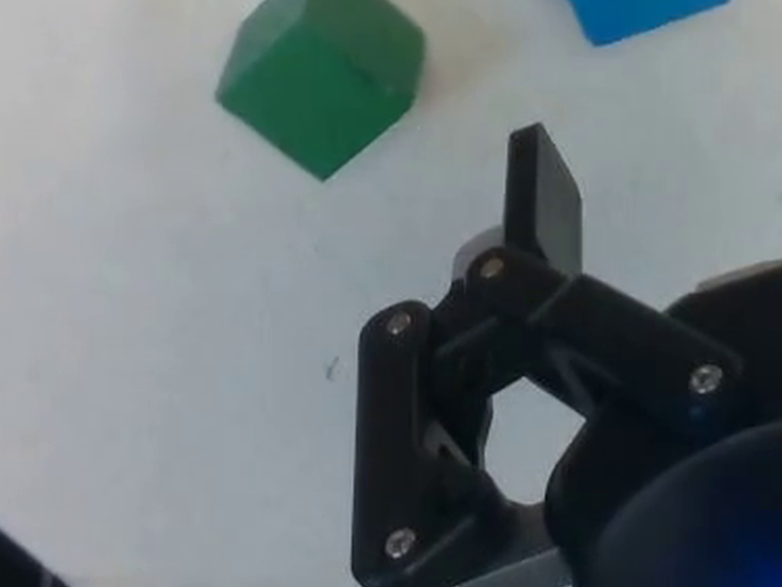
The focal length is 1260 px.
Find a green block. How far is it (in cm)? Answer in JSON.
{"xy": [321, 75], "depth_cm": 42.5}
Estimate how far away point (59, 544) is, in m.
0.686
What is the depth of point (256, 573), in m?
0.705
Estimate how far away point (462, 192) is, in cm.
52.3
